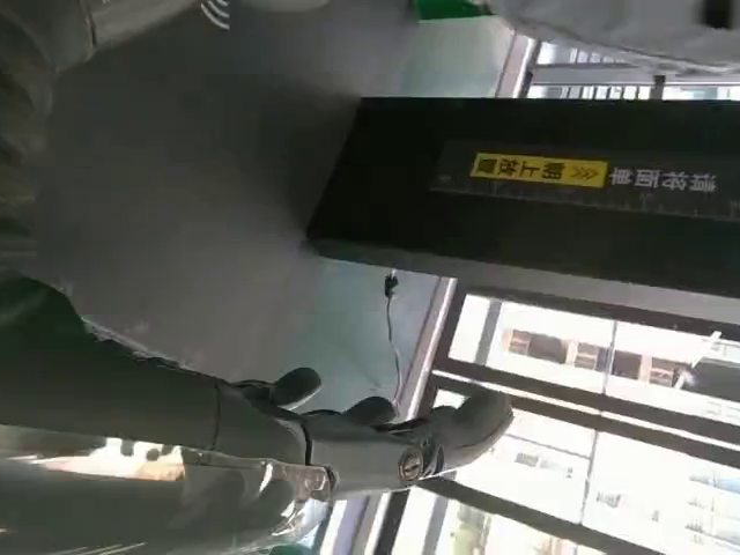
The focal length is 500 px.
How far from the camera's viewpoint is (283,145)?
357 millimetres

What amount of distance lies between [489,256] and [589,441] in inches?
108.99

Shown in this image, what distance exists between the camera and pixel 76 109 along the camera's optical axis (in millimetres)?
225

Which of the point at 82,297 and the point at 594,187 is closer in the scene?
the point at 82,297

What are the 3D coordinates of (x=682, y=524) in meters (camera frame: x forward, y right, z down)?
(2.422, 1.556, 1.229)

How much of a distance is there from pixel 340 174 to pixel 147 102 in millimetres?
186

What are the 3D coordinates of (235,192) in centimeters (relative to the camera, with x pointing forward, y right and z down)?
(32.4, -8.6, -5.5)

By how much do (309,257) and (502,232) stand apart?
0.516ft

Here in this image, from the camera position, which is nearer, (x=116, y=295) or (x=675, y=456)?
(x=116, y=295)

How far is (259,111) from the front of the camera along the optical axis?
32.8 centimetres

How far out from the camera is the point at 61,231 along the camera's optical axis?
229 millimetres

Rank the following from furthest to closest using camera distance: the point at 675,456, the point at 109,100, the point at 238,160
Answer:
1. the point at 675,456
2. the point at 238,160
3. the point at 109,100

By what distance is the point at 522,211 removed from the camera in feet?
1.143

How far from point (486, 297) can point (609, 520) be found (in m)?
1.416

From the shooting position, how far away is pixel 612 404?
273.6cm

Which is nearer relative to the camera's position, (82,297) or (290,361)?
(82,297)

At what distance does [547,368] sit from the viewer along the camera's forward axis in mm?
3002

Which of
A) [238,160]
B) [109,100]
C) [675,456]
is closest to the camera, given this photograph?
[109,100]

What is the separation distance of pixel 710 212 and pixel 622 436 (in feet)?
9.028

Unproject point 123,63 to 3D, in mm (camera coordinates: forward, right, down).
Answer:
(240, -118, -102)

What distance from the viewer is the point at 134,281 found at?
268 millimetres

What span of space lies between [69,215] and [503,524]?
2.804 meters

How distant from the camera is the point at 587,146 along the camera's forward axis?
354mm
